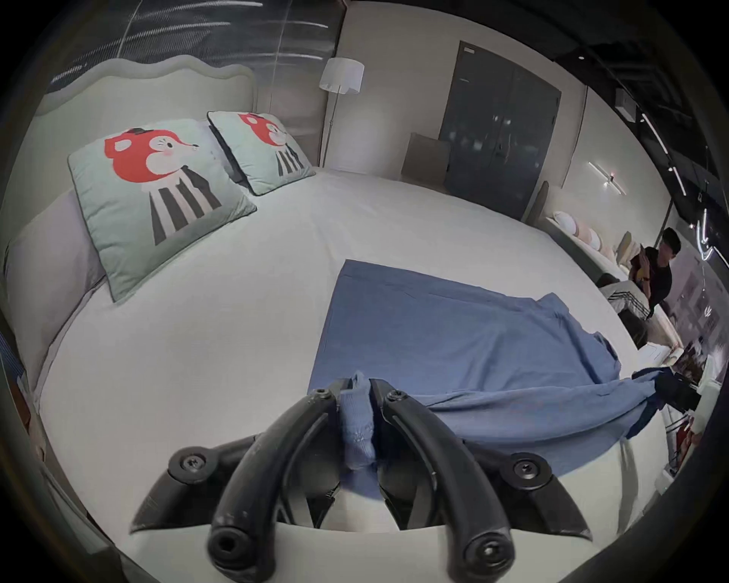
- i need the depth for point (285, 307)
- Somewhere near 0.284 m.
- Based on this photo, what's the distance between point (285, 307) and point (309, 114)?
- That's roughly 2.359 m.
- Where along the depth axis is point (488, 407), counting from the camera?
- Roughly 0.197 m.
- From the camera's viewpoint, is point (309, 114) closer in than point (460, 384)?
- Nope
- Please compare point (268, 289) and point (515, 235) and say which is nearer to the camera.
- Point (268, 289) is closest.
- What's the camera's distance to point (353, 340)?
- Maybe 0.260 m.
- Point (353, 340) from point (515, 235), distance?
- They're about 0.879 m apart.
